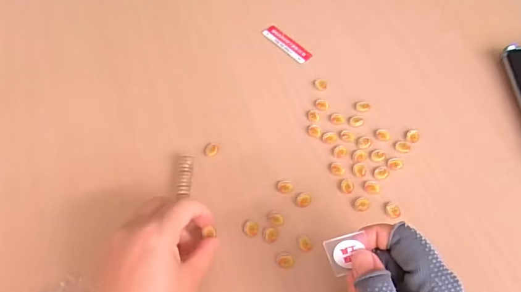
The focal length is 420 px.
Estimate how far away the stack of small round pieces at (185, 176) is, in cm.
39.9
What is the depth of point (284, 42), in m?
0.494
